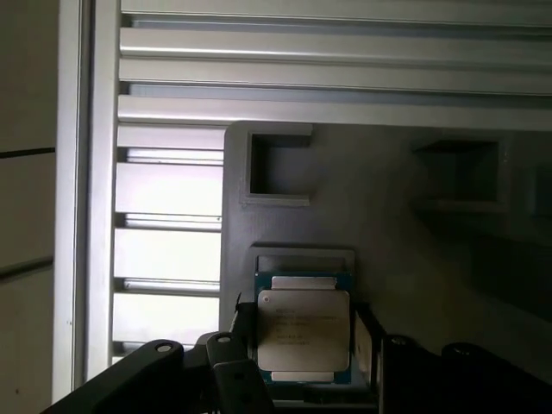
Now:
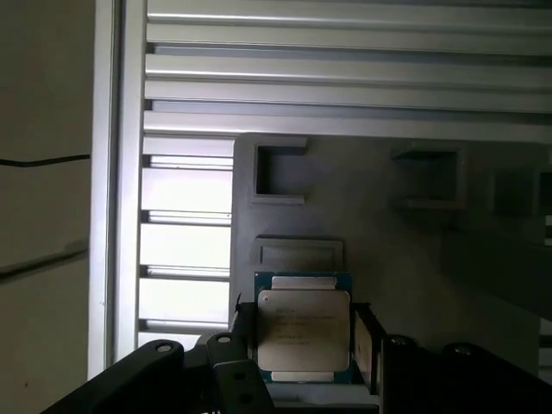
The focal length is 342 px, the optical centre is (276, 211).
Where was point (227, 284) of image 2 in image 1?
[216, 299]
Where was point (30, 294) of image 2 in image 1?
[21, 297]
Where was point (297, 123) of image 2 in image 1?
[301, 110]
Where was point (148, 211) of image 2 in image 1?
[125, 214]
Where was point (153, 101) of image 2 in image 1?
[130, 84]
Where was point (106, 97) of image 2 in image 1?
[74, 78]
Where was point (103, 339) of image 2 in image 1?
[70, 364]
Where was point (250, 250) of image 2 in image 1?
[244, 260]
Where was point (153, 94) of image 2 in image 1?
[129, 75]
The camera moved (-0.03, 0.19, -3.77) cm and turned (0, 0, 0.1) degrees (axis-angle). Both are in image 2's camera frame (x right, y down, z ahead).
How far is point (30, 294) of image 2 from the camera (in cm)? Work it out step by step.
In image 1: (21, 297)
Lens distortion: small
With the camera's turn undone = (21, 297) rotated by (0, 0, -0.1) degrees = (21, 297)
Disparity in x = 21 − 30 = -9 px, too small to triangulate
Depth by eye ≈ 108.5 cm
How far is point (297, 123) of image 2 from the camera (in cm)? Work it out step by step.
In image 1: (301, 110)
Lens distortion: small
With the camera's turn undone = (301, 110) rotated by (0, 0, -0.1) degrees = (301, 110)
Disparity in y = 110 − 123 = -13 px
Pixels from centre = 110 − 211 = -101 px
Depth = (focal length × move down − pixels from centre × move ahead) ÷ disparity = (342 × 0.19 − (-101) × (-3.77)) ÷ (-13) = (64.98 − 380.77) ÷ (-13) = -315.79 ÷ (-13) = 24.3 cm
